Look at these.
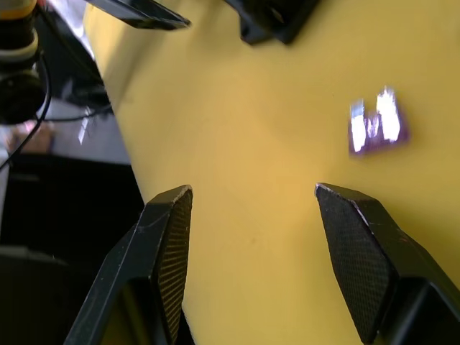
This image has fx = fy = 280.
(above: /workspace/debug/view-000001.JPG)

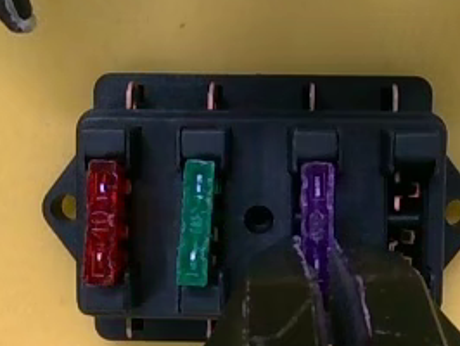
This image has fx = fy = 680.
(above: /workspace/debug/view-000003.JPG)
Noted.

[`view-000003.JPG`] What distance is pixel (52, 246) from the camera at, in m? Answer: 0.142 metres
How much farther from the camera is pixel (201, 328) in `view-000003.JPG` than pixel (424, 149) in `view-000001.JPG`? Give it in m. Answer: 0.050 metres
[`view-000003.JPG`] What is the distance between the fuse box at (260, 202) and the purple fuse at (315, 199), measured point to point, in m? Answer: 0.013 metres
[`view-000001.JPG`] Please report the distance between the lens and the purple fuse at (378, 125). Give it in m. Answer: 0.096 metres
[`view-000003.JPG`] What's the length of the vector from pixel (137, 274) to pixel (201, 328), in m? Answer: 0.019 metres
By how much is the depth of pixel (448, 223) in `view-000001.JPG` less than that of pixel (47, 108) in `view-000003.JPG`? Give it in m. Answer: 0.065 metres
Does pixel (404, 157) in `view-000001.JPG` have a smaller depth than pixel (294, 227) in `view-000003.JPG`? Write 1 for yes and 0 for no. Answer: 1
